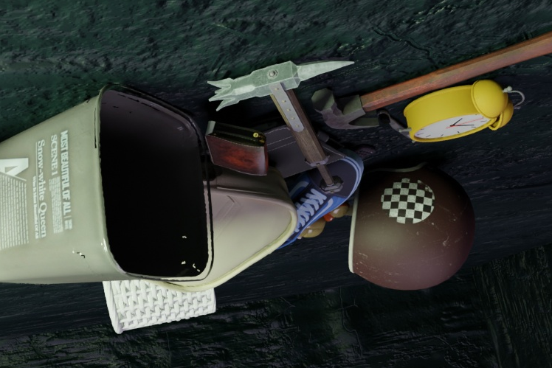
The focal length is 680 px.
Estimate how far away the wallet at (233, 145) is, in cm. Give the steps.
Opposite edges: (206, 142), (268, 156)
Actual size across the view ≈ 7.5 cm
Size in the image = sqrt((268 - 206)^2 + (156 - 142)^2) = 64 px
Depth = focal length * actual size / size in the image = 680 * 7.5 / 64 = 79.7 cm
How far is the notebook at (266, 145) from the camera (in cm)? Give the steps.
Opposite edges: (208, 146), (344, 155)
Actual size across the view ≈ 19.0 cm
Size in the image = sqrt((344 - 208)^2 + (155 - 146)^2) = 136 px
Depth = focal length * actual size / size in the image = 680 * 19.0 / 136 = 95.0 cm
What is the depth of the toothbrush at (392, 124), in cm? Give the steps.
Opposite edges: (377, 114), (409, 130)
Actual size across the view ≈ 5.1 cm
Size in the image = sqrt((409 - 377)^2 + (130 - 114)^2) = 36 px
Depth = focal length * actual size / size in the image = 680 * 5.1 / 36 = 96.3 cm
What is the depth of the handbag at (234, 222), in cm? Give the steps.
Opposite edges: (271, 168), (198, 291)
Actual size across the view ≈ 20.5 cm
Size in the image = sqrt((271 - 198)^2 + (291 - 168)^2) = 143 px
Depth = focal length * actual size / size in the image = 680 * 20.5 / 143 = 97.5 cm
